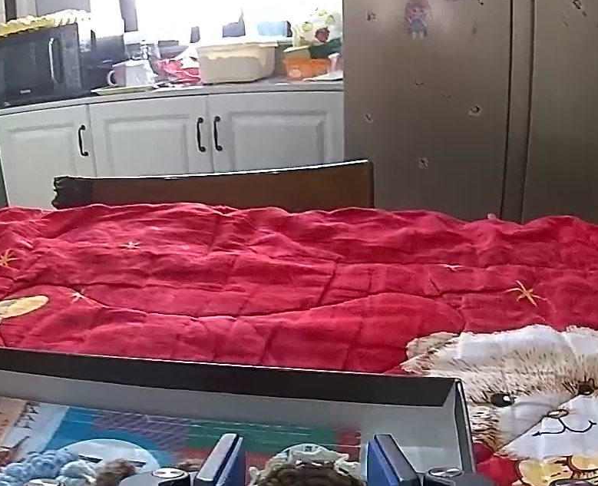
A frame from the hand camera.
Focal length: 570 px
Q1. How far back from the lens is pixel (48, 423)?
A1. It's 27.2cm away.

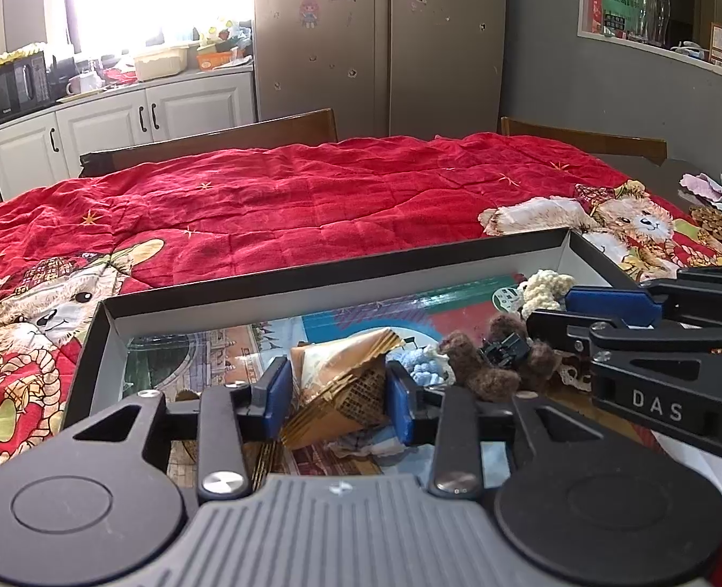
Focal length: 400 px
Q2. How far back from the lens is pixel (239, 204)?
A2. It's 37.0cm away.

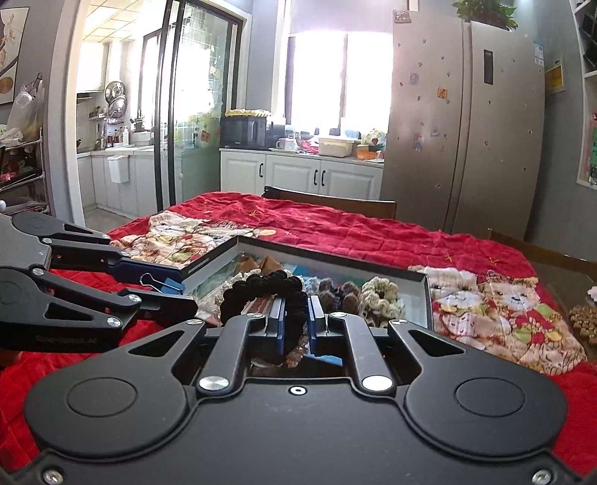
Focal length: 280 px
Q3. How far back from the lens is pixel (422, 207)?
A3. It's 140.0cm away.

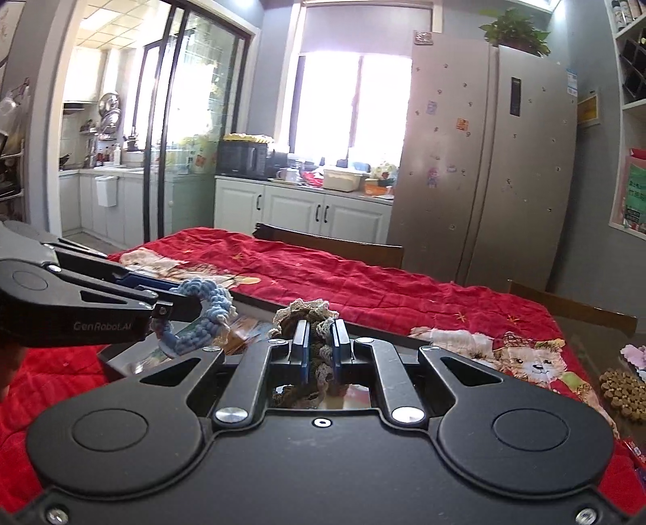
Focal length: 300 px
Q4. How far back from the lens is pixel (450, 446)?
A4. It's 4.3cm away.

